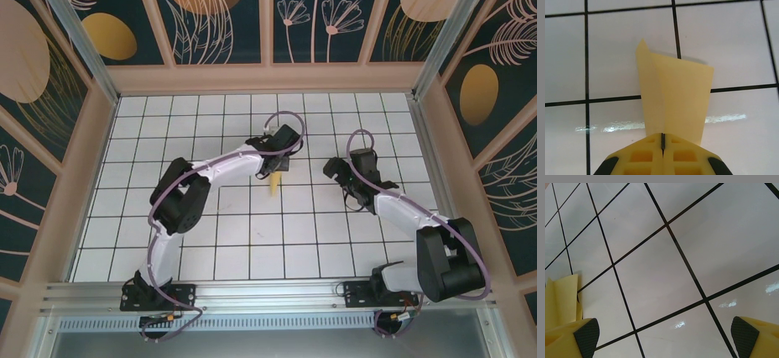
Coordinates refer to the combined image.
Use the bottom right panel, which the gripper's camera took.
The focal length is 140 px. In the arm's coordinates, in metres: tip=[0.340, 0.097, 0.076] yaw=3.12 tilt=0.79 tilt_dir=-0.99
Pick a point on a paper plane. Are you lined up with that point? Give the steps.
Paper plane: pixel (561, 298)
Going straight down, the gripper lands at: (696, 313)
Gap right in the image ≈ -0.242 m
Gap up in the image ≈ 0.016 m
Image right, in the arm's axes = (cos(yaw), sin(yaw)) = (cos(3.12), sin(3.12)) = (-1.000, 0.022)
Image up, in the arm's axes = (-sin(yaw), cos(yaw)) = (-0.022, -1.000)
Move = gap right · image right + gap up · image up = -0.242 · (-1.000, 0.022) + 0.016 · (-0.022, -1.000) = (0.242, -0.021) m
Goal = tip + move = (0.340, 0.097) + (0.242, -0.021) = (0.582, 0.076) m
Distance to move = √(0.242² + (-0.021)²) = 0.243 m
Lined up (within 0.02 m)? 0.243 ≥ 0.02, so no
